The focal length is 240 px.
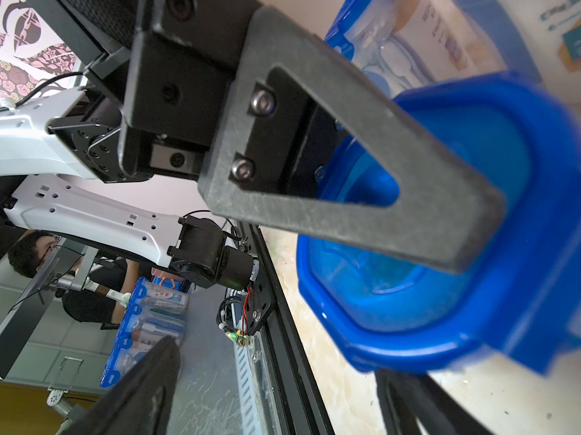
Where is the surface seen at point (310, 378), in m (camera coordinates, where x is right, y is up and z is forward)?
(0.020, -0.160, 0.269)

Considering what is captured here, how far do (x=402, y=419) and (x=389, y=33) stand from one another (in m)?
0.219

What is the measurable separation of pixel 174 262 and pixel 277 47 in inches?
13.02

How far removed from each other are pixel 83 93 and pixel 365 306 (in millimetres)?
261

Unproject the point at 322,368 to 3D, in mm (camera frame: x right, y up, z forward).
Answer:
(32, -145, 259)

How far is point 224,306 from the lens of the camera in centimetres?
47.5

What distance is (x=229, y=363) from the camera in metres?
0.405

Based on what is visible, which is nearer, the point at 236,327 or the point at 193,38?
the point at 193,38

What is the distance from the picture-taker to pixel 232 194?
84 mm

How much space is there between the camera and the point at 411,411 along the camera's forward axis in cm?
8.1

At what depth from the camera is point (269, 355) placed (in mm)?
331

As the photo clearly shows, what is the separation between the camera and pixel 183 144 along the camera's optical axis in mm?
95

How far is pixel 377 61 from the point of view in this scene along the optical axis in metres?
0.204

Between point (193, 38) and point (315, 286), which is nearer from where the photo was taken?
point (193, 38)

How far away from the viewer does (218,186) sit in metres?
0.087

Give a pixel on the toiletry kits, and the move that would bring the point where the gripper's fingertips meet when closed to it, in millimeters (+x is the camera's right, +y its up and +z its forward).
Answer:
[428, 45], offset (117, 177, 105)

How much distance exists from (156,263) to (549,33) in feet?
1.381

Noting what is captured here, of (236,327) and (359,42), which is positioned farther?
(236,327)
